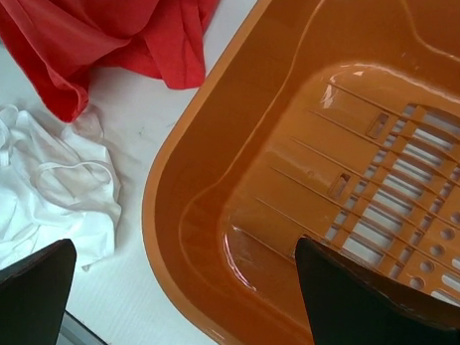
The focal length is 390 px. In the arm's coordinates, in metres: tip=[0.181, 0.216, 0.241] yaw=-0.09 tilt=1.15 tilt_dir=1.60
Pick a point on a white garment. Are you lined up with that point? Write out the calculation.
White garment: at (54, 192)
Spot straight below the gripper: (244, 281)
Error right in the image ≈ -0.178 m
Error up in the image ≈ 0.085 m
Image right, in the arm's axes = (cos(yaw), sin(yaw)) = (cos(-0.09), sin(-0.09)) = (0.996, -0.090)
Image up, in the arm's axes = (-sin(yaw), cos(yaw)) = (0.090, 0.996)
Move = error right × image right + error up × image up = -0.178 × (0.996, -0.090) + 0.085 × (0.090, 0.996) = (-0.170, 0.101) m
Target = tip + move = (0.181, 0.216) + (-0.170, 0.101) = (0.011, 0.317) m
Length of the move = √((-0.170)² + 0.101²) = 0.198 m
Lined up (within 0.02 m)? 0.198 ≥ 0.02, so no
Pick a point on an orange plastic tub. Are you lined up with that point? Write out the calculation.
Orange plastic tub: at (343, 125)
Spot straight below the gripper: (244, 281)
Error right in the image ≈ 0.095 m
Error up in the image ≈ 0.137 m
Image right, in the arm's axes = (cos(yaw), sin(yaw)) = (cos(-0.09), sin(-0.09)) = (0.996, -0.090)
Image up, in the arm's axes = (-sin(yaw), cos(yaw)) = (0.090, 0.996)
Move = error right × image right + error up × image up = 0.095 × (0.996, -0.090) + 0.137 × (0.090, 0.996) = (0.107, 0.128) m
Target = tip + move = (0.181, 0.216) + (0.107, 0.128) = (0.288, 0.344) m
Length of the move = √(0.107² + 0.128²) = 0.167 m
Lined up (within 0.02 m)? 0.167 ≥ 0.02, so no
